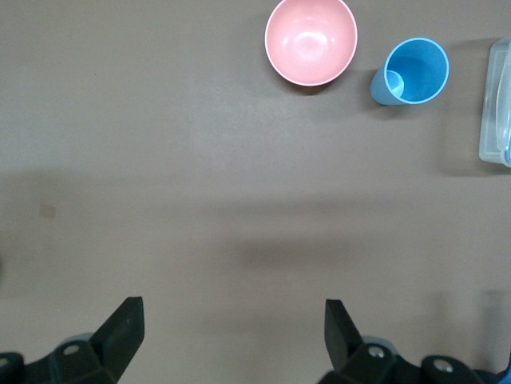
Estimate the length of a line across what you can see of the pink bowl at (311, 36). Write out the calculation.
Actual span ≈ 13.6 cm
Edge pixels: (265, 43), (356, 43)
Apparent span = 356 − 265 = 91 px
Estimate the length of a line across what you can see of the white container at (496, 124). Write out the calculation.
Actual span ≈ 18.7 cm
Edge pixels: (495, 43), (495, 162)
Apparent span = 162 − 43 = 119 px
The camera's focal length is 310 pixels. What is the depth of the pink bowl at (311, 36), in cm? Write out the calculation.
Depth = focal length × actual span ÷ apparent span = 310 × 13.6 ÷ 91 = 46.3 cm
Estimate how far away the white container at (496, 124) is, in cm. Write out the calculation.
Depth = focal length × actual span ÷ apparent span = 310 × 18.7 ÷ 119 = 48.7 cm
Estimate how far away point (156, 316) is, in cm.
58.2
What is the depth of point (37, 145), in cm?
54.8
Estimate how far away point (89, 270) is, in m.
0.58
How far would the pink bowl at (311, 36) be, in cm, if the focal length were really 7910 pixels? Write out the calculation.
Depth = focal length × actual span ÷ apparent span = 7910 × 13.6 ÷ 91 = 1182.2 cm
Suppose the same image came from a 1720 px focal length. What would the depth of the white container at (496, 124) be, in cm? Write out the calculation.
Depth = focal length × actual span ÷ apparent span = 1720 × 18.7 ÷ 119 = 270.3 cm
